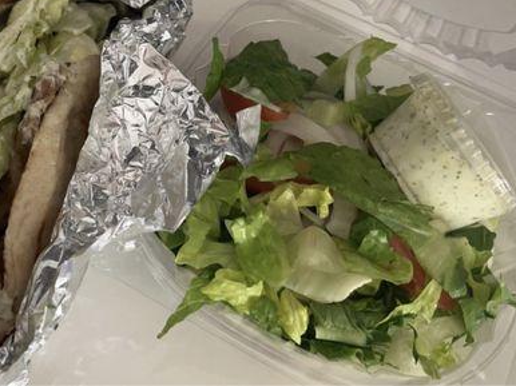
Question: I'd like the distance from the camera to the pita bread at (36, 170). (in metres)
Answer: 0.549 m

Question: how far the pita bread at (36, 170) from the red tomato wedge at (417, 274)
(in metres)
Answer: 0.183 m

